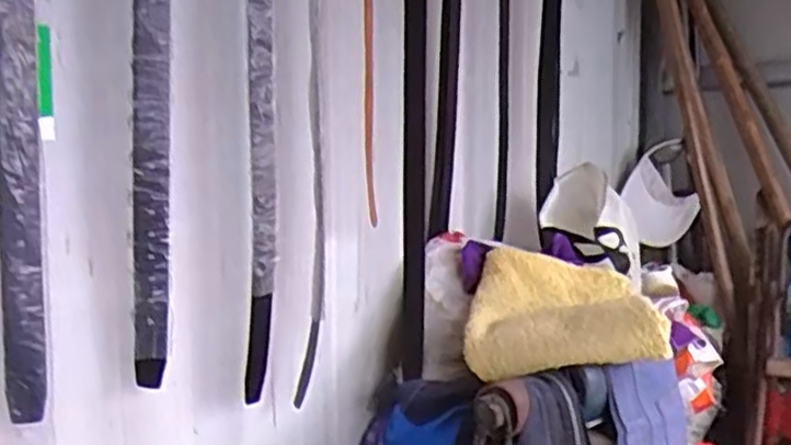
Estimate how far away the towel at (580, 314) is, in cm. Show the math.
Edge pixels: (462, 348), (670, 322)
True size ~ 28.2 cm
Apparent size = sqrt((670 - 462)**2 + (348 - 322)**2) = 210 px
Focal length ~ 790 px
Distance = focal length * true size / apparent size = 790 * 28.2 / 210 = 106.1 cm
